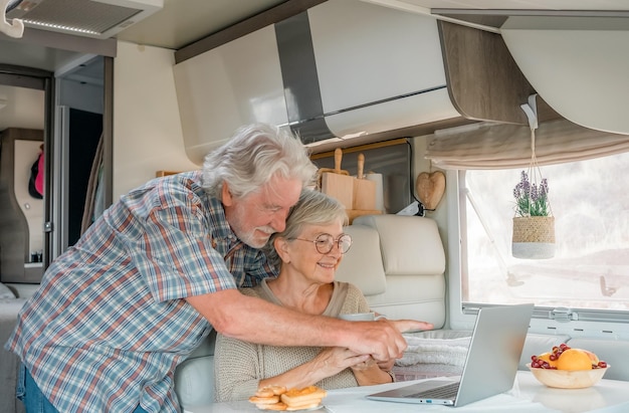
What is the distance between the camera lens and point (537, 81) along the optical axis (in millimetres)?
2604

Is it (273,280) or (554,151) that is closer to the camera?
(273,280)

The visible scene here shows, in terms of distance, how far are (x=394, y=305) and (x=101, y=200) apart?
61.5 inches

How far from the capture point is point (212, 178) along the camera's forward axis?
6.54ft

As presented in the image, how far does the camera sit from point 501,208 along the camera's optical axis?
3.34m

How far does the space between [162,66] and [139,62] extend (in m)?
0.14

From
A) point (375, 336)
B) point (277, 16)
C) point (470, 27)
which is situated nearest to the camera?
point (375, 336)

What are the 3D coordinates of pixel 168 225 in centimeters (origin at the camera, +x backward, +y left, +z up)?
(-178, 35, -5)

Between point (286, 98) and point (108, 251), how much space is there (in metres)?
1.53

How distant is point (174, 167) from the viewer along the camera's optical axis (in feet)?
12.6

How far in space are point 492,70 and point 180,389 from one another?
62.8 inches

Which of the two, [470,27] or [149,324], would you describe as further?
[470,27]

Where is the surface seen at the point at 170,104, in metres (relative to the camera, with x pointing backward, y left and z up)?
(-3.85, 0.74, 0.53)

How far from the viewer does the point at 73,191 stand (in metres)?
4.12

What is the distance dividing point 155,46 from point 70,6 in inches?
38.7

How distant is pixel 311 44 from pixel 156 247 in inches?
59.9

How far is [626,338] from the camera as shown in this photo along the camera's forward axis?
275cm

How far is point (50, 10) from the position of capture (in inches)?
113

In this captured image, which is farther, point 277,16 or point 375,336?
point 277,16

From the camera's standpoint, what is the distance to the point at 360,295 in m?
2.29

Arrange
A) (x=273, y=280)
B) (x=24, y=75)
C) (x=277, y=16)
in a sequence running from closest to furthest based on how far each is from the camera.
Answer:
(x=273, y=280)
(x=277, y=16)
(x=24, y=75)

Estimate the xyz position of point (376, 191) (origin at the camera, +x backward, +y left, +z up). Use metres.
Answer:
(-3.43, -0.28, 0.07)

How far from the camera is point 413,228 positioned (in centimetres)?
329
